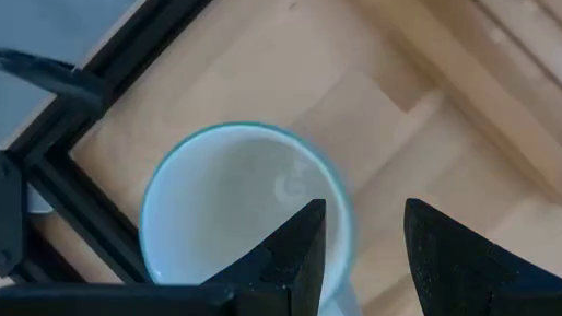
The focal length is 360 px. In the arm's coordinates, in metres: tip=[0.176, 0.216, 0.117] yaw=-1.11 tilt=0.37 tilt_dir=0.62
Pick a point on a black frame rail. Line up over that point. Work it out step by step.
Black frame rail: at (55, 184)
Spot straight below the gripper: (359, 182)
Gap right in the picture ≈ -0.208 m
Gap up in the picture ≈ 0.000 m
Picture right, in the arm's axes = (cos(yaw), sin(yaw)) = (cos(-1.11), sin(-1.11)) = (0.445, -0.896)
Picture up, in the arm's axes = (-sin(yaw), cos(yaw)) = (0.896, 0.445)
Move = gap right × picture right + gap up × picture up = -0.208 × (0.445, -0.896) + 0.000 × (0.896, 0.445) = (-0.093, 0.186) m
Target = tip + move = (0.176, 0.216) + (-0.093, 0.186) = (0.083, 0.402) m
Length of the move = √((-0.093)² + 0.186²) = 0.208 m
Lined up before moving (within 0.02 m)? 0.208 ≥ 0.02, so no
